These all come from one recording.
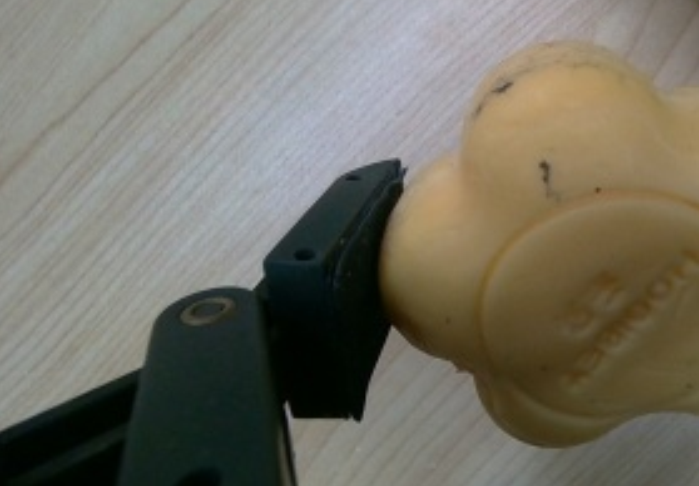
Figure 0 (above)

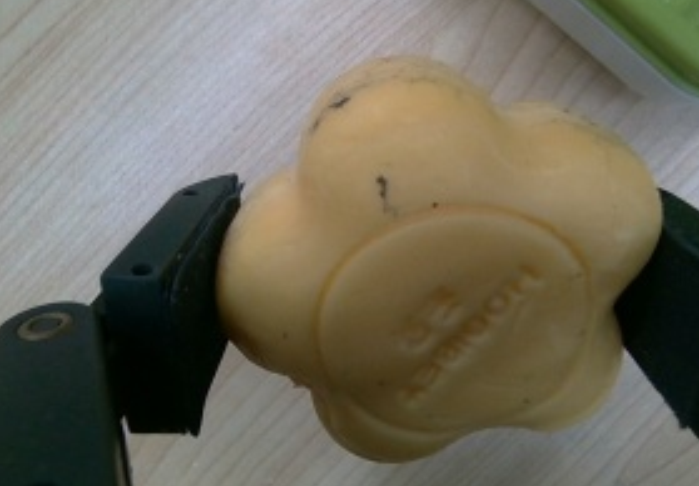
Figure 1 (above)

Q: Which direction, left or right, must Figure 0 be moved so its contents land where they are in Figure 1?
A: left
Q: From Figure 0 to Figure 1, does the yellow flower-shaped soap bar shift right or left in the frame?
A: left
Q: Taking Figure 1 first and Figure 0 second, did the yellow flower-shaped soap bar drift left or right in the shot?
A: right
